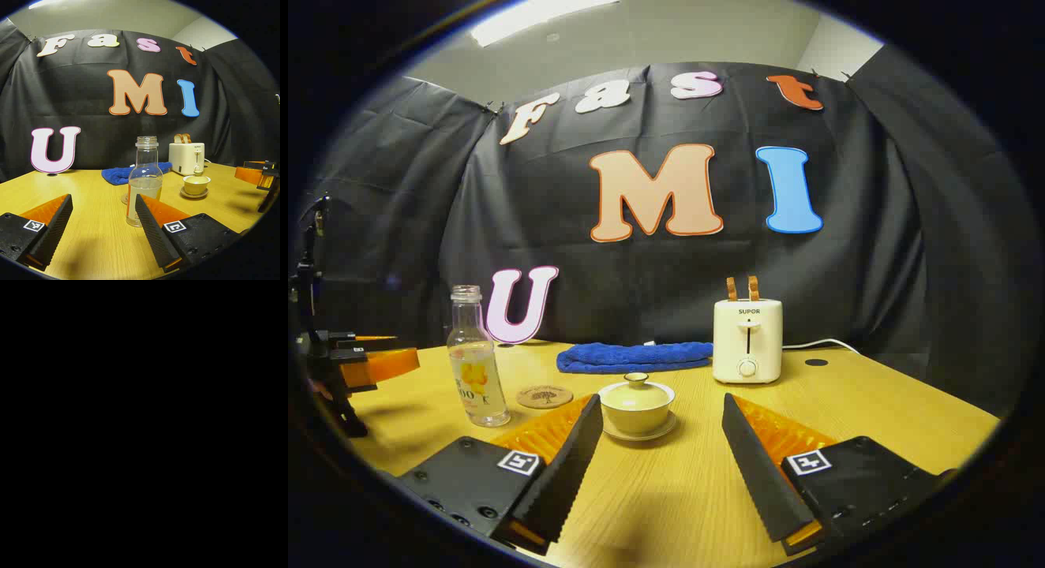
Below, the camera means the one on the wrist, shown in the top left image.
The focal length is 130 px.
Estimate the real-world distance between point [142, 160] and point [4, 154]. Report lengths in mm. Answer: 783 millimetres.
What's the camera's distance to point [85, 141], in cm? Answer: 61.7 centimetres.
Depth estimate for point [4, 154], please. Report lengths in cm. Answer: 38.3 centimetres.
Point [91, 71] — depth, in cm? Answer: 60.6 centimetres.
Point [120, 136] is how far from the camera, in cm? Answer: 66.8 centimetres.
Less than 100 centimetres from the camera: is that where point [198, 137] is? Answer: Yes.
